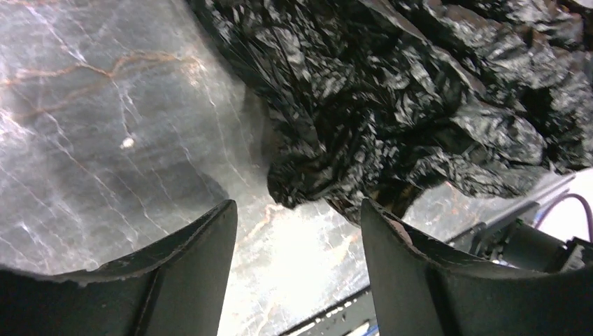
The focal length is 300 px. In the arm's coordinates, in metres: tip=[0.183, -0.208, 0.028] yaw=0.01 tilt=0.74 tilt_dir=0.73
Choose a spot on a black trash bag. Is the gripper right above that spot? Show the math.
Black trash bag: pixel (423, 94)
Spot straight below the gripper: (288, 199)
Error right in the picture: about 0.054 m
Error up in the picture: about 0.052 m
Picture right, in the arm's axes = (cos(yaw), sin(yaw)) = (cos(0.01), sin(0.01)) = (1.000, 0.010)
Picture up, in the arm's axes = (-sin(yaw), cos(yaw)) = (-0.010, 1.000)
Move = error right * picture right + error up * picture up = 0.054 * (1.000, 0.010) + 0.052 * (-0.010, 1.000) = (0.053, 0.053) m
New position = tip + move = (0.183, -0.208) + (0.053, 0.053) = (0.236, -0.155) m
Length of the move = sqrt(0.053^2 + 0.053^2) = 0.075 m
Lined up (within 0.02 m)? 0.075 >= 0.02, so no
